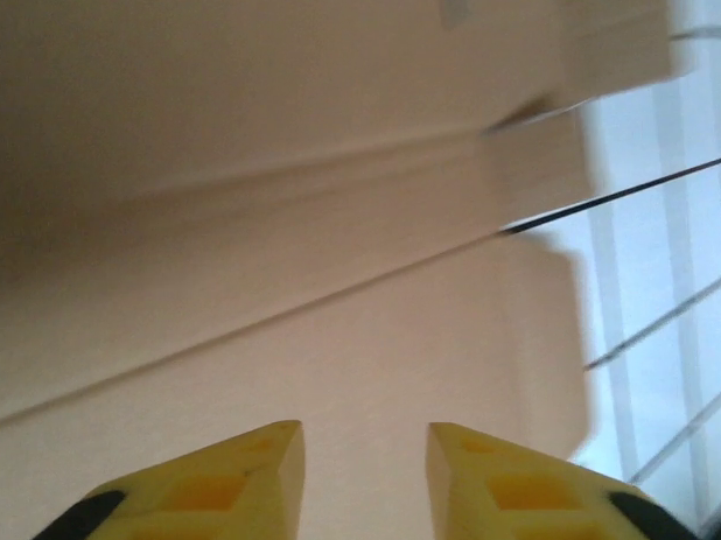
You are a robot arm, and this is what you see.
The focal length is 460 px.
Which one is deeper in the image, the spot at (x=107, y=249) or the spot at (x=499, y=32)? From the camera's viewpoint, the farther of the spot at (x=499, y=32) and the spot at (x=107, y=249) is the spot at (x=499, y=32).
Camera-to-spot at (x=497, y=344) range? The distance between the lens and the spot at (x=497, y=344) is 9.4 inches.
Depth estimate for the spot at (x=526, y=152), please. The distance between the lens and the spot at (x=526, y=152) is 9.7 inches.
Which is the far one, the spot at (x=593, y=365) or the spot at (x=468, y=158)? Depth comparison of the spot at (x=593, y=365) and the spot at (x=468, y=158): the farther is the spot at (x=593, y=365).
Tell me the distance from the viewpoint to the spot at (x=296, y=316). The spot at (x=296, y=316) lies at roughly 7.0 inches from the camera.
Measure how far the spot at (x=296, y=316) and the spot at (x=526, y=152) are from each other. The distance from the spot at (x=296, y=316) to the spot at (x=526, y=152) is 6.1 inches.
